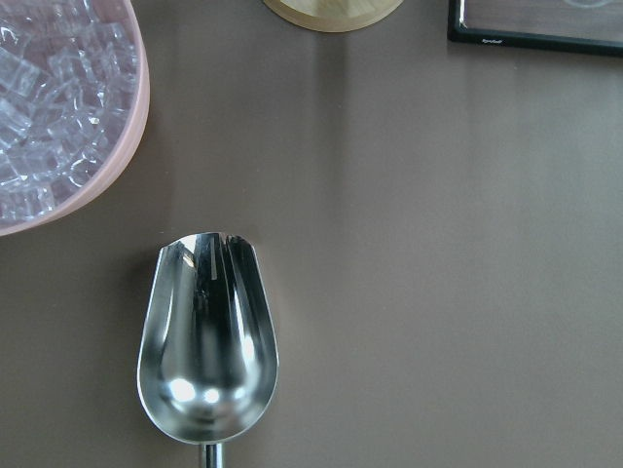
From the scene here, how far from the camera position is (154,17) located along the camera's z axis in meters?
0.357

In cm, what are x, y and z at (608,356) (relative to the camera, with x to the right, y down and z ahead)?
(23.9, 10.0, 36.2)

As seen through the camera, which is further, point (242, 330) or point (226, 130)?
point (226, 130)

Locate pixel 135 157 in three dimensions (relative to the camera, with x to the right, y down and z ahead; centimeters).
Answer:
(-13.8, -5.9, 35.2)

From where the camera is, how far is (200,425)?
310mm

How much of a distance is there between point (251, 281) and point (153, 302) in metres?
0.071

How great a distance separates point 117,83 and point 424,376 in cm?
31.0

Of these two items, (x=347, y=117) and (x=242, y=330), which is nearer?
(x=242, y=330)

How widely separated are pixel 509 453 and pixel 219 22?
16.24 inches

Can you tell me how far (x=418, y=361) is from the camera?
35.6 cm

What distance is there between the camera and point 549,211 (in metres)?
0.364

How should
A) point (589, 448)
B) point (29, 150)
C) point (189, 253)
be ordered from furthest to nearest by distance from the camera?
1. point (589, 448)
2. point (189, 253)
3. point (29, 150)

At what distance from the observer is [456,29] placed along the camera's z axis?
35.7cm

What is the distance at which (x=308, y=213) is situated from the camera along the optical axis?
0.356 metres

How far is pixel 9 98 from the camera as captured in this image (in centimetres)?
29.4

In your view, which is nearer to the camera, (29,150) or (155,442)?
(29,150)

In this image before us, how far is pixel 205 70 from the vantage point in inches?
14.06

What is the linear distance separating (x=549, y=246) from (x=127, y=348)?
34.4 cm

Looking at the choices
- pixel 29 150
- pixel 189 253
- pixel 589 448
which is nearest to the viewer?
pixel 29 150

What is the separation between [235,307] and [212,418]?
0.255 ft

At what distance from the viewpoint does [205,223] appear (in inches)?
13.88

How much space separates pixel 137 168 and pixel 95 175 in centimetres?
9.9

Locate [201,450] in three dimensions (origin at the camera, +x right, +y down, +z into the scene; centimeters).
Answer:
(-7.5, 14.8, 30.5)
